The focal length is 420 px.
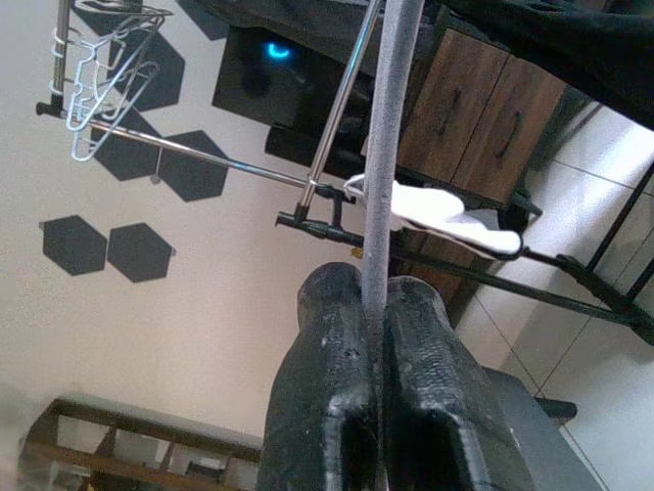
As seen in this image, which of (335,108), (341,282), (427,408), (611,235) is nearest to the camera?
(427,408)

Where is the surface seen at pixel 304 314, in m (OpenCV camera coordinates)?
(-0.005, 0.013, 0.079)

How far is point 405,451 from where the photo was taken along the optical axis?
0.062 meters

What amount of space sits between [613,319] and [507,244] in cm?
36.4

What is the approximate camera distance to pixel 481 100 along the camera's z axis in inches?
41.71

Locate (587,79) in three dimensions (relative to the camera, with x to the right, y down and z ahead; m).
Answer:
(0.397, -0.261, 0.631)

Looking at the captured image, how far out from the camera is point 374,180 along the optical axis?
75 millimetres

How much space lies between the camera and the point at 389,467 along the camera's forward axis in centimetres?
6.4

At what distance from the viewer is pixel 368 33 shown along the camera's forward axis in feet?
2.062

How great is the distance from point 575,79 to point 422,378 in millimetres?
748

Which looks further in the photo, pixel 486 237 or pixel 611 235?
pixel 611 235

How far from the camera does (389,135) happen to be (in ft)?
0.235

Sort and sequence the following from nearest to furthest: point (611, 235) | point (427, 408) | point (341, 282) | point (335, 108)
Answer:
point (427, 408)
point (341, 282)
point (335, 108)
point (611, 235)

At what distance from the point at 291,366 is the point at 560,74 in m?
0.758

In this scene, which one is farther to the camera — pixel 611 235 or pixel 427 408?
pixel 611 235

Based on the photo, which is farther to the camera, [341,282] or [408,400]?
[341,282]

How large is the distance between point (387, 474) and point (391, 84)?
2.50 inches

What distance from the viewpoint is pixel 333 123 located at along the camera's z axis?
73.0 centimetres

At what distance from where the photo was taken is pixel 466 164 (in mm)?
1131

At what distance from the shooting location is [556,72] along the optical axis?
65.5 centimetres

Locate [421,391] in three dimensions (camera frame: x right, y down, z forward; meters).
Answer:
(0.013, 0.021, 0.061)
